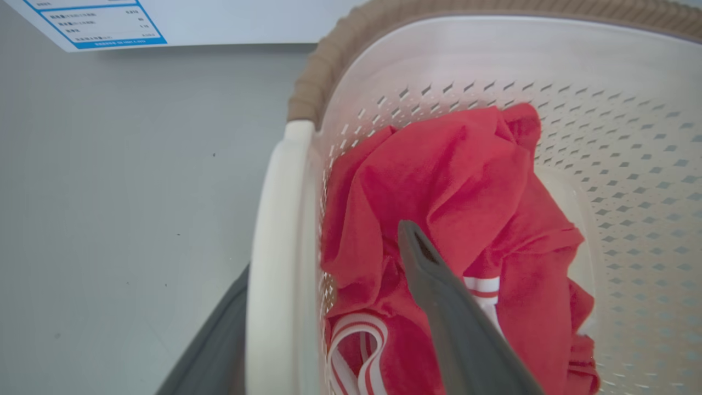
Compute the depth of the spot at pixel x=142, y=337 in camera coordinates. I need it in millimeters.
191
farther from camera: the spot at pixel x=589, y=377 or the spot at pixel x=101, y=248?
spot at pixel x=101, y=248
How far off is the spot at pixel x=367, y=337 from whoever took this picture (millimeters)?
156
What's the depth of the spot at pixel x=114, y=147 in this frame (millimeters)?
216
Tell me the distance between the camera and the spot at pixel x=160, y=141. I need it in millimeters.
220
how far away is the spot at pixel x=162, y=238 from the camera in this shot
I need it in millimeters.
207
